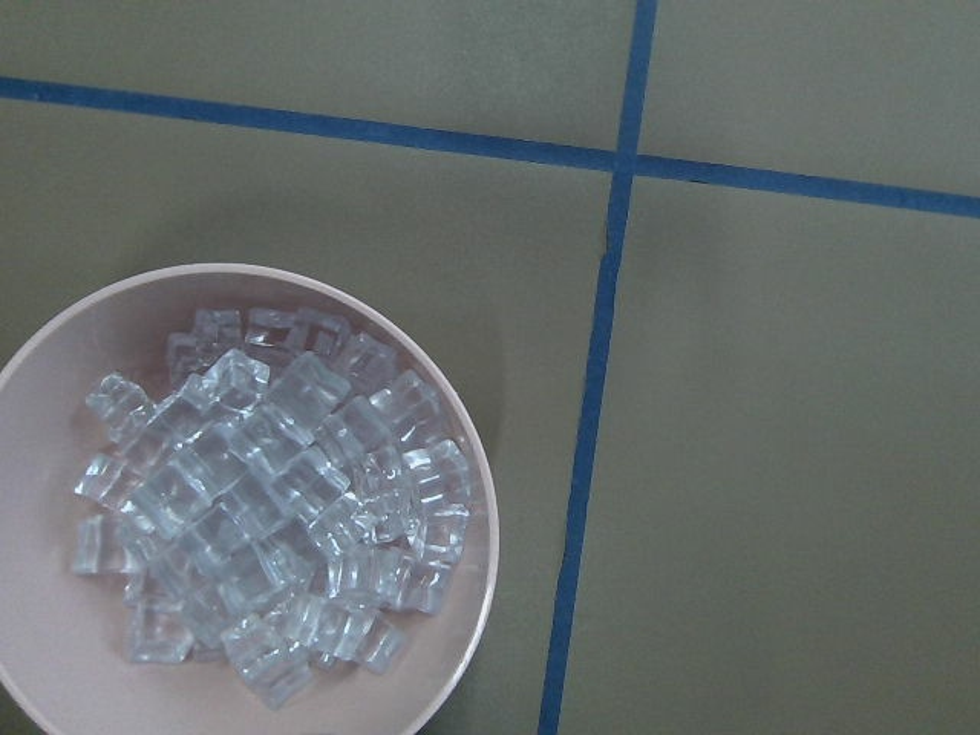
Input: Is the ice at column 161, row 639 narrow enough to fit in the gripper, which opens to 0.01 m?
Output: nope
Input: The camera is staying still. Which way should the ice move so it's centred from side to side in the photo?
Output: right
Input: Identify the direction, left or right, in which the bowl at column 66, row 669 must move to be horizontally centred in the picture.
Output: right
